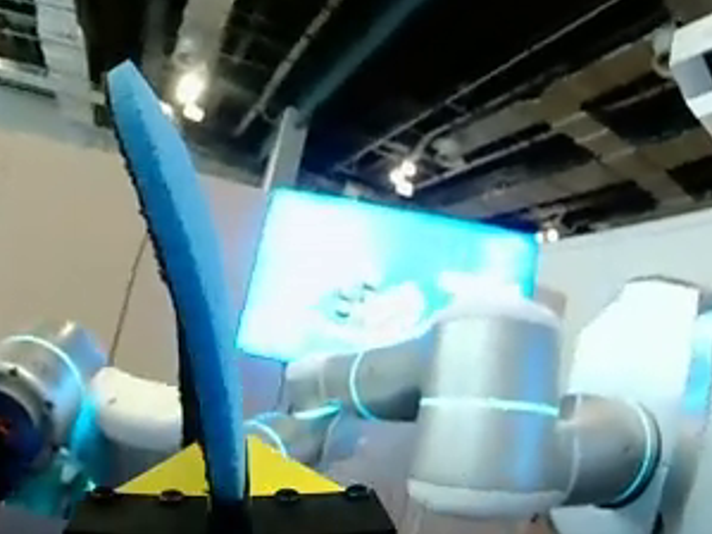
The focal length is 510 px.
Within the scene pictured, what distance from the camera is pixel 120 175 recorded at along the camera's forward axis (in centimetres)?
199.6

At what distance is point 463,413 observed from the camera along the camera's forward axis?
367mm

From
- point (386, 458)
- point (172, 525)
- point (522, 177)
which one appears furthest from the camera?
point (522, 177)

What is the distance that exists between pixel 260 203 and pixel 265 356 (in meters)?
0.70

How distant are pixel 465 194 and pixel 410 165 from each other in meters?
1.23

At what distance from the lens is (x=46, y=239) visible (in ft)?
6.08

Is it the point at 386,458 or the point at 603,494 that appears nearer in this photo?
the point at 603,494

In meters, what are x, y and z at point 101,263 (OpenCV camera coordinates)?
(-1.056, -0.009, 1.913)

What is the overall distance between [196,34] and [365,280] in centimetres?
557.2

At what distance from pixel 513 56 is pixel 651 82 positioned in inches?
73.36

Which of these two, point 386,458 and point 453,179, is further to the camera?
point 453,179

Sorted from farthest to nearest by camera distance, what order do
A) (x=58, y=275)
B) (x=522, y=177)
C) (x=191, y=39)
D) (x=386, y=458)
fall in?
(x=522, y=177) → (x=191, y=39) → (x=386, y=458) → (x=58, y=275)

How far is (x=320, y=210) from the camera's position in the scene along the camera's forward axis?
1827mm

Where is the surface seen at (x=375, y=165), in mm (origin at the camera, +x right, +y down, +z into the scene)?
(359, -1733, 8630)

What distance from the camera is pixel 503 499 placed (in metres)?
0.35

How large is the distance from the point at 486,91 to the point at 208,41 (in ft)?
12.43

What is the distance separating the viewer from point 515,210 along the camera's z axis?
875.1cm

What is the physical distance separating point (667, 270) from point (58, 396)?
2765mm

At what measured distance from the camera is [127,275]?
1939 mm

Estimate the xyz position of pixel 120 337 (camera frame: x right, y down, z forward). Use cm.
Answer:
(-95.6, 30.0, 189.6)

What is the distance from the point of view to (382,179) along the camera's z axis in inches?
349.80

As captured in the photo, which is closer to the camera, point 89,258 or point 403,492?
point 89,258

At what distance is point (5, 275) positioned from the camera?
1778 mm
